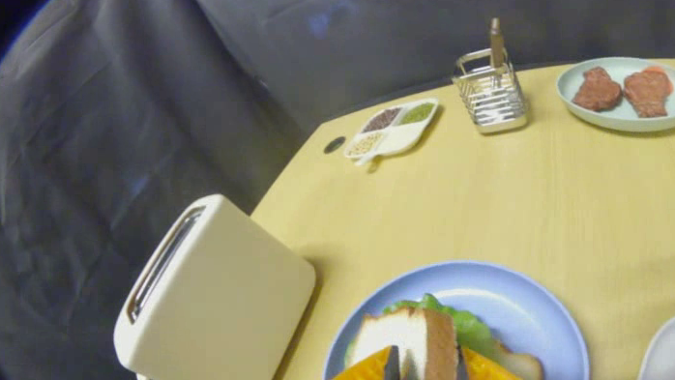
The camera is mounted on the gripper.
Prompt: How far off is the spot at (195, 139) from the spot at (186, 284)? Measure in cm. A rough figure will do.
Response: Approximately 62 cm.

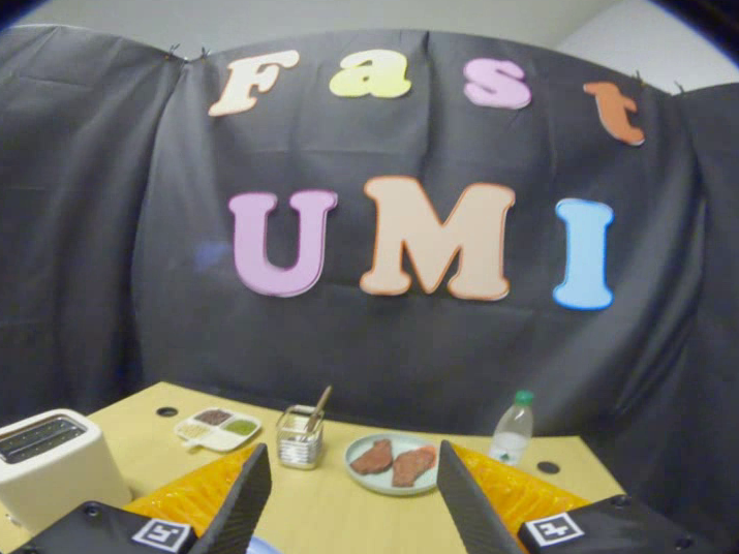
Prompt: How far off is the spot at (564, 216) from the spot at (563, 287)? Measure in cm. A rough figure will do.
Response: Approximately 20 cm.

